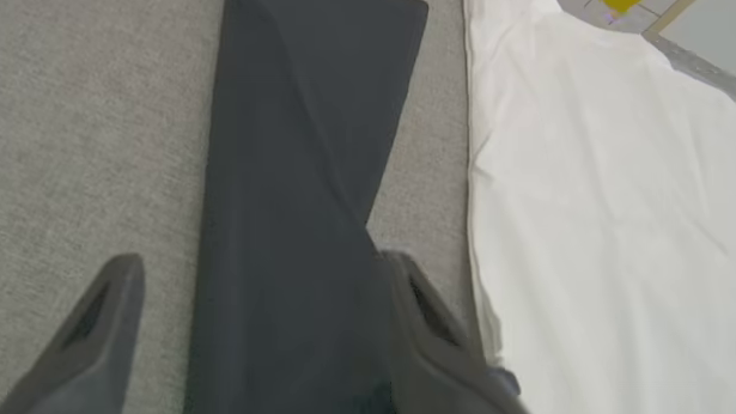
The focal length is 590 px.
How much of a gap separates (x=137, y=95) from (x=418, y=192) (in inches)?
4.86

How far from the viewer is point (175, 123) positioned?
225 millimetres

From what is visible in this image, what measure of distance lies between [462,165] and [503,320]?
75 millimetres

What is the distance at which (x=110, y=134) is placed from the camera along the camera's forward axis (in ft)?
0.686

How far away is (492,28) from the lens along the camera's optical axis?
0.355 metres

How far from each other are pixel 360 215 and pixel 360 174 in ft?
0.071

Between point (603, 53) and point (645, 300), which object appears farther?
point (603, 53)

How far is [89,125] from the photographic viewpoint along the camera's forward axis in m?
0.207

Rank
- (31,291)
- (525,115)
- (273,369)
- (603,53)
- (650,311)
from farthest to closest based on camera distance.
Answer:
(603,53) → (525,115) → (650,311) → (273,369) → (31,291)

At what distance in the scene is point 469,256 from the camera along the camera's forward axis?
0.834 ft

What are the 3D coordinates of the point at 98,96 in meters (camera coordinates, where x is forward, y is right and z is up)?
(0.215, -0.103, 0.044)

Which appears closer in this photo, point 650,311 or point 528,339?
point 528,339

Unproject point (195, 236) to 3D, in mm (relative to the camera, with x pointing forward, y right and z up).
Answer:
(206, -62, -10)

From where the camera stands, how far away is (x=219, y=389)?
0.179 m

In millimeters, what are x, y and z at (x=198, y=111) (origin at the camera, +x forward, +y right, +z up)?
(233, -68, 39)

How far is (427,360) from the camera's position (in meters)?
0.088

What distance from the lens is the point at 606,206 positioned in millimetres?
310

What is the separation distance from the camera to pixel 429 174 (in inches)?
10.65

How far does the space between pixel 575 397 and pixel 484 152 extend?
0.367 feet

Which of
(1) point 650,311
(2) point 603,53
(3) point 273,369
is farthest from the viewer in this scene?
(2) point 603,53

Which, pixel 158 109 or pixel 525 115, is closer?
pixel 158 109

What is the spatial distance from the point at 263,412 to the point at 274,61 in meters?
0.152

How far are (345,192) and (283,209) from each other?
0.094 ft
